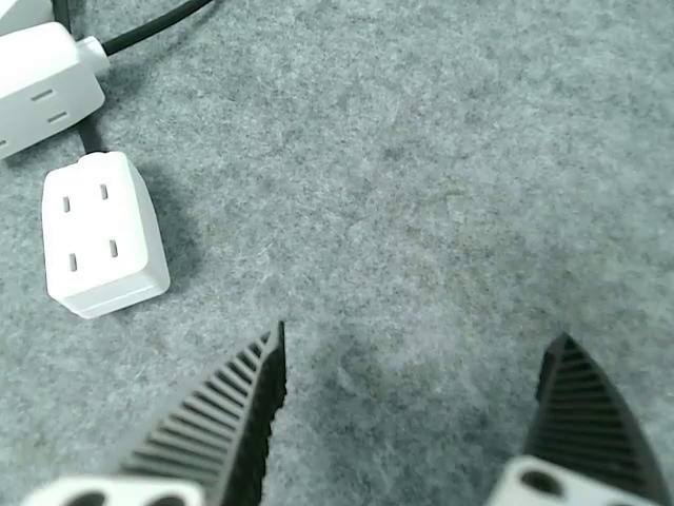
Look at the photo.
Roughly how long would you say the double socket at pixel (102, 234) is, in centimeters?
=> Around 4.7 cm, longest side.
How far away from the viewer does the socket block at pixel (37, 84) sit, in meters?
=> About 0.151 m.
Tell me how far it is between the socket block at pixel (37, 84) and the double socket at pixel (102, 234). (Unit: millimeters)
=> Roughly 54 mm in a straight line.
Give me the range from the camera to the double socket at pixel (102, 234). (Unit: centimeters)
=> Estimated at 14.2 cm.
